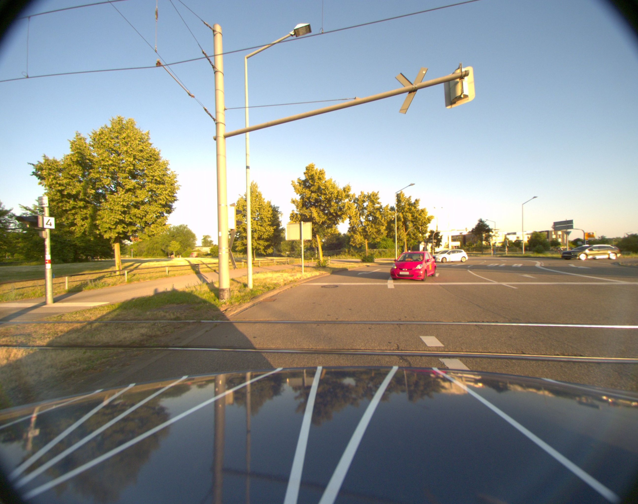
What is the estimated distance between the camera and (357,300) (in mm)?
7632

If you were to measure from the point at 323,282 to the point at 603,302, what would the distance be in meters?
9.69

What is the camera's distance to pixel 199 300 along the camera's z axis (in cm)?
777

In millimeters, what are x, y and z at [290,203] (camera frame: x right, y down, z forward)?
(-2579, -4413, 19358)

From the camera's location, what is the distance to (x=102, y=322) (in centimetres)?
589

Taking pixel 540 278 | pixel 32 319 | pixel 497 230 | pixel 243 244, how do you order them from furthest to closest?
pixel 497 230 → pixel 243 244 → pixel 540 278 → pixel 32 319

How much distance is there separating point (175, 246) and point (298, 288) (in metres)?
78.6

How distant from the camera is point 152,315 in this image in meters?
6.42

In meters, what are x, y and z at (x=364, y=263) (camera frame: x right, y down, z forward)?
(5.10, 1.01, 25.59)

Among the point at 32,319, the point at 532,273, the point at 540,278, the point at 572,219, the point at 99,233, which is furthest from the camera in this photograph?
the point at 572,219

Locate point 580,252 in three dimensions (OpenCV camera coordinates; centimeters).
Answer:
(2861, -23, 2462)

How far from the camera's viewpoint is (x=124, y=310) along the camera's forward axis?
677cm

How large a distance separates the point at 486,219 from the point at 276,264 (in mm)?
70685

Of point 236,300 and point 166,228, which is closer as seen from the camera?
point 236,300

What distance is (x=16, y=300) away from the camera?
328 inches

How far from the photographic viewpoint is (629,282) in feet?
30.1

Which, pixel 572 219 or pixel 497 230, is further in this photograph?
pixel 497 230

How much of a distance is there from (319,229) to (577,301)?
16160mm

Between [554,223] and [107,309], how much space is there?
148 ft

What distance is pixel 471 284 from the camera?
1002 cm

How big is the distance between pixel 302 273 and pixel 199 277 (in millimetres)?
6822

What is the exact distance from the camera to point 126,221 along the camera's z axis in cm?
1275
